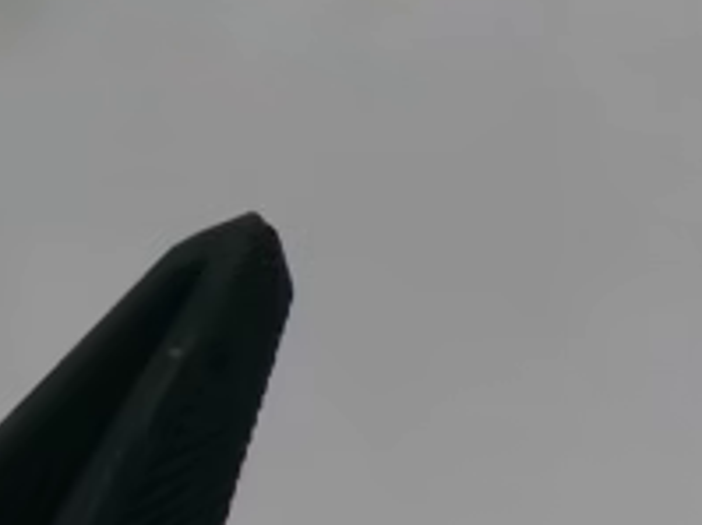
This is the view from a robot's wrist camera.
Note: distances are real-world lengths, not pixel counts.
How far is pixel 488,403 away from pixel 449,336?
0.026 m.
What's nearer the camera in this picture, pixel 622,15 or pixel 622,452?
Pixel 622,452.
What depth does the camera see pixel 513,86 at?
0.391 m.
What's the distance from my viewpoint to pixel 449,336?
0.308 m.
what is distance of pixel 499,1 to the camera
0.431 m.
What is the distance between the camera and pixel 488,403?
0.289 m.
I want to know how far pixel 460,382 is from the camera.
0.295 m.
